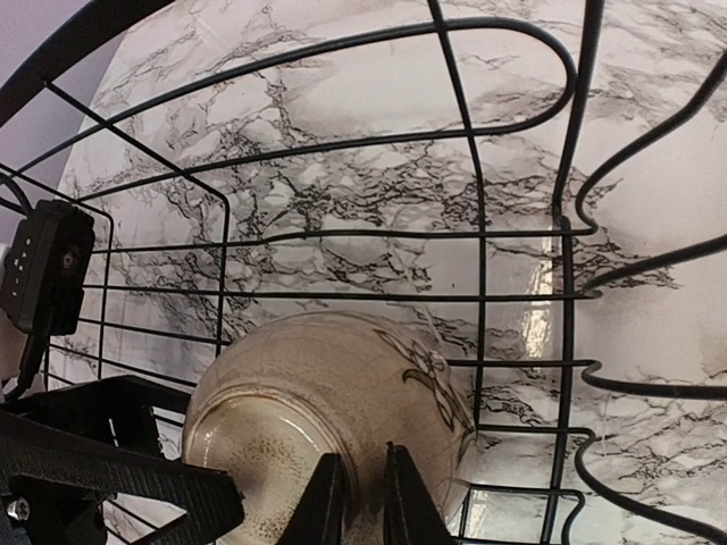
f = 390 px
Operator: Does the right half of the photo contain less or more of the dish rack at (102, 19) than the left half?
Robot: Less.
Operator: To move the dish rack at (102, 19) to the centre of the picture, should it be slid right or left?
Robot: Right.
